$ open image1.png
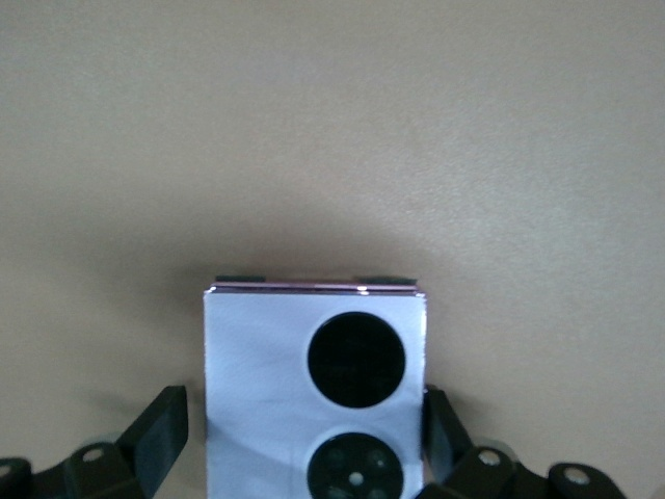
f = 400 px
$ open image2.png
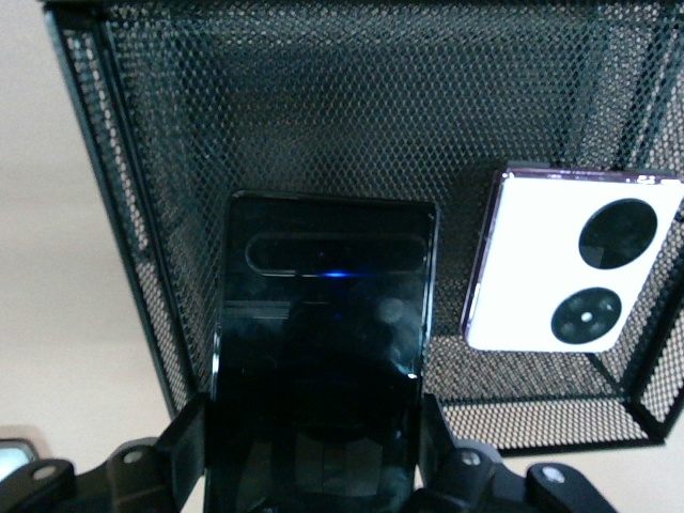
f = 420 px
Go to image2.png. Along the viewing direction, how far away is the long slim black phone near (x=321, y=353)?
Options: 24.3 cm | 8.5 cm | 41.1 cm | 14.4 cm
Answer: 14.4 cm
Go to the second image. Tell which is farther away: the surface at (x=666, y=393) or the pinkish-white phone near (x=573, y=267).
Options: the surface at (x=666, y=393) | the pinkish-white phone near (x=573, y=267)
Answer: the surface at (x=666, y=393)
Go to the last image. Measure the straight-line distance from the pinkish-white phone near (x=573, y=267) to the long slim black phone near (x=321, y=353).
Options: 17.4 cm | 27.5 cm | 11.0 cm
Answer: 11.0 cm
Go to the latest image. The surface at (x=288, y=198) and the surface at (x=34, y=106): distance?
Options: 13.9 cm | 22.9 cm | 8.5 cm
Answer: 22.9 cm
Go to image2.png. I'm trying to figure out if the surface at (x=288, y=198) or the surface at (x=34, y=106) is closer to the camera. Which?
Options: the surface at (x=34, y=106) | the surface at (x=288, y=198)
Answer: the surface at (x=288, y=198)
